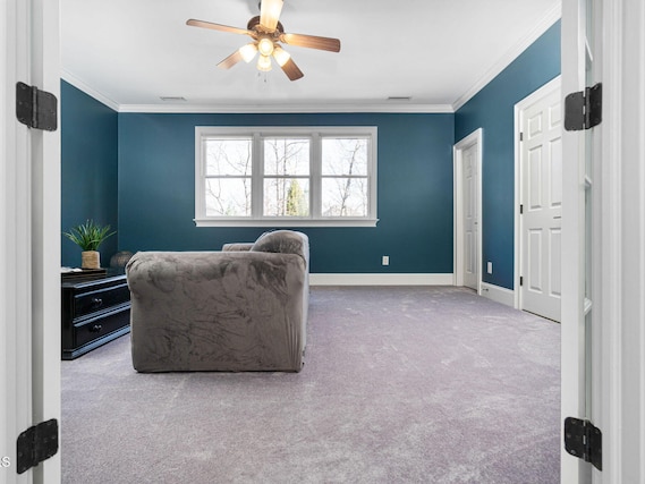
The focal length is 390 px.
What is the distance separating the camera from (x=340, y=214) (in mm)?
5721

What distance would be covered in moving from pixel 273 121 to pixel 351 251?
7.26ft

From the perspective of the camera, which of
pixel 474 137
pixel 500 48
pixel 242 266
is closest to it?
pixel 242 266

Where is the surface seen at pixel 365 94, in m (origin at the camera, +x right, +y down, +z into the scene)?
(0.58, -1.97, 5.14)

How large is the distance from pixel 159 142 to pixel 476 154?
443 cm

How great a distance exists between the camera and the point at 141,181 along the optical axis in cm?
571

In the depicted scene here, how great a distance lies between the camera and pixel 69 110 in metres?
4.54

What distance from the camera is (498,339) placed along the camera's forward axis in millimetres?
2649

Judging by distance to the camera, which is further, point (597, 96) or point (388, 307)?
point (388, 307)

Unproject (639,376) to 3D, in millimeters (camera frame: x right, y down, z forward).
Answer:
(643, 273, 759)

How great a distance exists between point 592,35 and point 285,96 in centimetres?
473

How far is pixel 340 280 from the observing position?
5.63m

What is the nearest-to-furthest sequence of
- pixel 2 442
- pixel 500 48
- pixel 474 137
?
pixel 2 442 → pixel 500 48 → pixel 474 137

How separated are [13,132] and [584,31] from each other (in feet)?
4.20

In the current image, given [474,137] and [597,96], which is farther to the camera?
[474,137]

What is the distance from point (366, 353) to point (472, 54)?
3.34 m

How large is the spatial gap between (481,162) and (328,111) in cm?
229

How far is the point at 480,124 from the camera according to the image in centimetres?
466

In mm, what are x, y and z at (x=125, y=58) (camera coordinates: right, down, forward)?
(-2082, -1943, 4148)

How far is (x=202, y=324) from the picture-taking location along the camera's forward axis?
1.97m

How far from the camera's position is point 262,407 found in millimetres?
1604

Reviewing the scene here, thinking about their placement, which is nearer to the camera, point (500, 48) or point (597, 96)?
point (597, 96)

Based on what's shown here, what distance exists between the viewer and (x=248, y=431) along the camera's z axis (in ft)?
4.62
